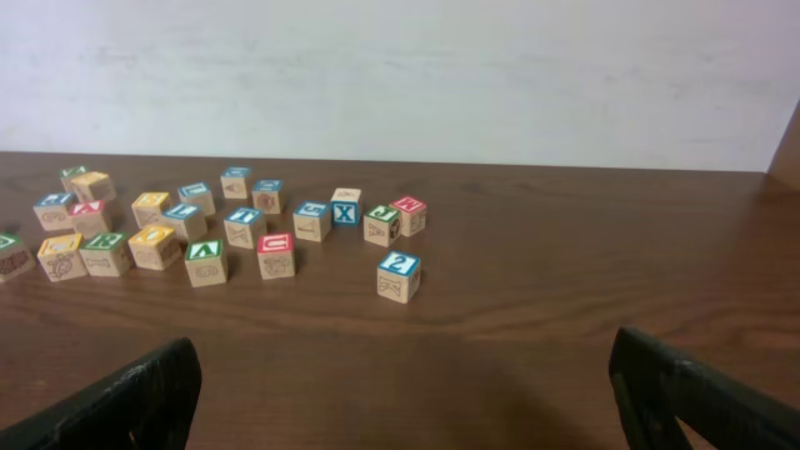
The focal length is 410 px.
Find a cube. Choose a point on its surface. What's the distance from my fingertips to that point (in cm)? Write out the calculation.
Where the fingertips would meet: at (394, 372), depth ≈ 9.5 cm
Cube: at (398, 268), depth ≈ 34.5 cm
Forward = object depth - fingertip depth = 34.5 - 9.5 = 25.0 cm
Right of the fingertips ≈ 0.2 cm
Down from the fingertips ≈ 0.3 cm
Distance = √(forward² + right² + down²) = √(25.0² + 0.2² + 0.3²) = 25.0 cm
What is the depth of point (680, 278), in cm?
39.4
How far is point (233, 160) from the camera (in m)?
0.614
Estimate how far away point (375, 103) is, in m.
0.578
